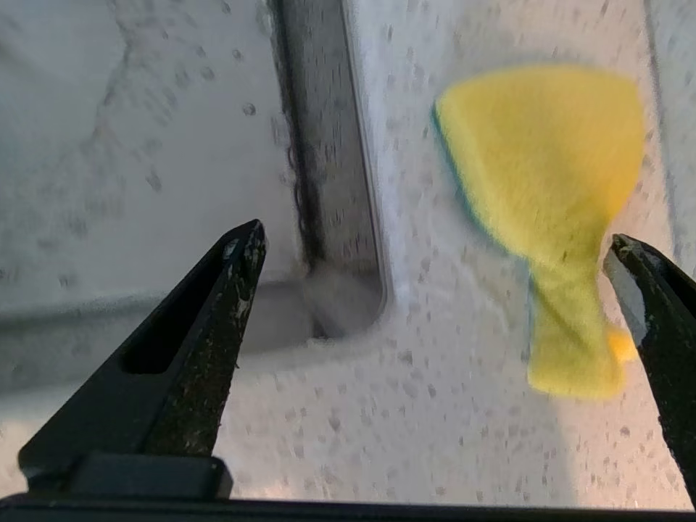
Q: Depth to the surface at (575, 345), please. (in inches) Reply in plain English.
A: 5.1 in from the camera.
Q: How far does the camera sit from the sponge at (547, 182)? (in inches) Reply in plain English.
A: The depth is 5.1 in.
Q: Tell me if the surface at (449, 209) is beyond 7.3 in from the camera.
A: no
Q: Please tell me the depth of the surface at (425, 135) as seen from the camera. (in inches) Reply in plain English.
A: 5.5 in, roughly.
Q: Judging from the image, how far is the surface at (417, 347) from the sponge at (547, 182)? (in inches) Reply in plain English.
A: Around 2.4 in.
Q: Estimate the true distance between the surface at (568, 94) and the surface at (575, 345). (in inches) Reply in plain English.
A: It comes to 3.0 in.
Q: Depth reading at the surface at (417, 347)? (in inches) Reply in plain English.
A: The surface at (417, 347) sits about 5.4 in away.
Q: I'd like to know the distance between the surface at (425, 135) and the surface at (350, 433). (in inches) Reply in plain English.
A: Just about 3.5 in.
